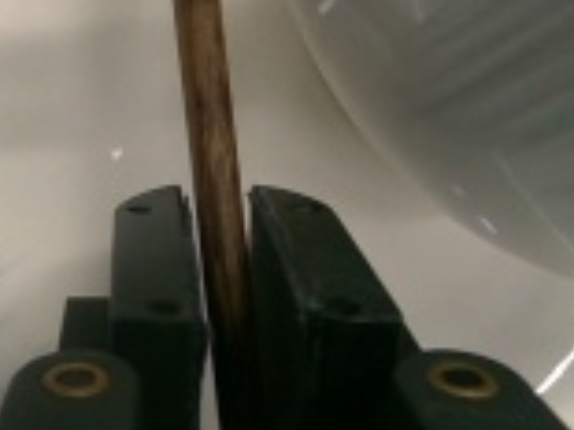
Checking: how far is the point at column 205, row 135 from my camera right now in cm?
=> 9.0 cm
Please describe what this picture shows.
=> A dark two-jawed gripper is positioned around a slender brown stick above a pale, glossy surface, with a rounded, shiny grey object at the upper right.
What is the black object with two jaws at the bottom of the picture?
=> It is a gripper.
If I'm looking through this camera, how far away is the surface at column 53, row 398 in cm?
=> 6.4 cm
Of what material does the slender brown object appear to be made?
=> Apparently wood.
